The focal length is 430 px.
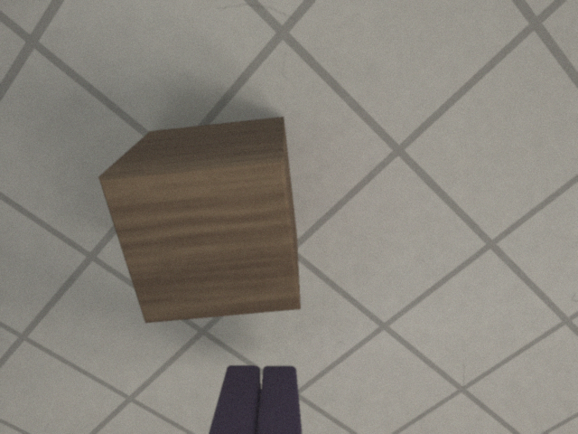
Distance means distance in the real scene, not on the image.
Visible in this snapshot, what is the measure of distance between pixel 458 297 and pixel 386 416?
59 millimetres

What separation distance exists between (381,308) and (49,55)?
12.1 cm

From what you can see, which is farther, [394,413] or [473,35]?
[394,413]

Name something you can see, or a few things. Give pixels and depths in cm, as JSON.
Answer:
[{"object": "block", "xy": [208, 220], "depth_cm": 8.7}]

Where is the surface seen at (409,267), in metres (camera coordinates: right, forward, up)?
(0.038, 0.135, -0.016)

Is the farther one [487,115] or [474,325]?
[474,325]

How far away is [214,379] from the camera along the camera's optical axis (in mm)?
156

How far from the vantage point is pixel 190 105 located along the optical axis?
0.113 metres

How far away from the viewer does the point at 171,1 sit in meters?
0.102

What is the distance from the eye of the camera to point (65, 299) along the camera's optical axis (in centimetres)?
14.0

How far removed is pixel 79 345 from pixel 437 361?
0.127 m

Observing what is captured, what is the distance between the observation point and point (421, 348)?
0.492 ft

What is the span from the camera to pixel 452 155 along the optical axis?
11.9 centimetres

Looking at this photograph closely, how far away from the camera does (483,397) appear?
161 millimetres

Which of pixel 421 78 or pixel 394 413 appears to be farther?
pixel 394 413

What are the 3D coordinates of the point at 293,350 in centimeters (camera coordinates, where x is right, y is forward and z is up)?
(0.1, 15.0, -4.7)

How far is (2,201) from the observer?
124mm

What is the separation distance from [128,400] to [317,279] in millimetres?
88
